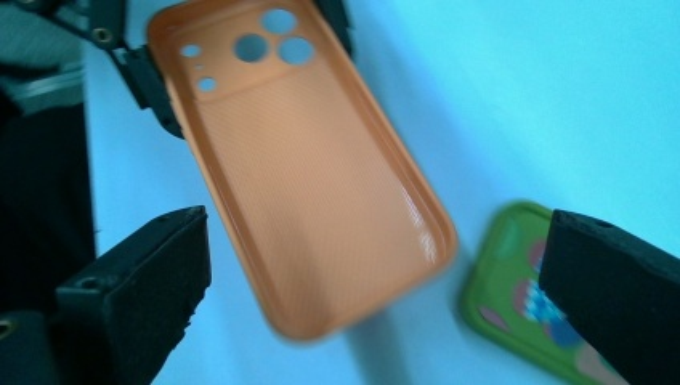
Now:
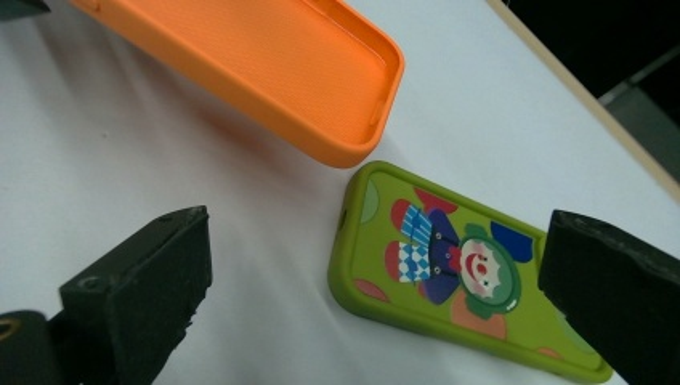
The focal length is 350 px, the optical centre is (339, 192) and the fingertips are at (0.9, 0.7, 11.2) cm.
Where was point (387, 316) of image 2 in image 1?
[507, 344]
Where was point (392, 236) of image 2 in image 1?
[524, 273]
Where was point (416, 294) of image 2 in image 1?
[540, 332]
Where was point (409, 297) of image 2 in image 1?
[533, 333]
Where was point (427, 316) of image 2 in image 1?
[550, 357]
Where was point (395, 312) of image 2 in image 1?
[516, 344]
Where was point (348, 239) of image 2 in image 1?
[480, 268]
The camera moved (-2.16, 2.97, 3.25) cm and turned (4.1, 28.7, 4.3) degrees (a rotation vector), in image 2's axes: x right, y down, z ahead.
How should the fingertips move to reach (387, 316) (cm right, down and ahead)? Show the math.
In image 1: (507, 344)
Lens distortion: small
Without the rotation = (507, 344) rotated by (-4.1, -28.7, -4.3) degrees = (333, 351)
Disparity in x = 333 − 387 = -54 px
Pixels from centre = 333 − 339 = -6 px
Depth = (focal length × move right − pixels from centre × move ahead) / disparity = (350 × (-2.16) − (-6) × 3.25) / (-54) = (-756 − (-19.5)) / (-54) = -736.5 / (-54) = 13.6 cm
Right of the camera = (x − centre x) × depth / focal length = (387 − 339) × 13.6 / 350 = 1.9 cm
Down from the camera = (y − centre y) × depth / focal length = (316 − 192) × 13.6 / 350 = 4.8 cm
From the fingertips = (right, down, depth) − fingertips = (1.9, 4.8, 13.6) − (0.9, 0.7, 11.2) = (1.0, 4.1, 2.4) cm
Between the fingers? no
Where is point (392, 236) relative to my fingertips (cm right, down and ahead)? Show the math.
In image 1: (524, 273)
Lens distortion: small
Without the rotation = (524, 273) rotated by (-4.1, -28.7, -4.3) degrees = (341, 282)
Disparity in x = 341 − 392 = -51 px
Pixels from centre = 341 − 339 = 2 px
Depth = (focal length × move right − pixels from centre × move ahead) / disparity = (350 × (-2.16) − 2 × 3.25) / (-51) = (-756 − 6.5) / (-51) = -762.5 / (-51) = 15.0 cm
Right of the camera = (x − centre x) × depth / focal length = (392 − 339) × 15.0 / 350 = 2.3 cm
Down from the camera = (y − centre y) × depth / focal length = (236 − 192) × 15.0 / 350 = 1.9 cm
From the fingertips = (right, down, depth) − fingertips = (2.3, 1.9, 15.0) − (0.9, 0.7, 11.2) = (1.4, 1.2, 3.8) cm
Between the fingers? no
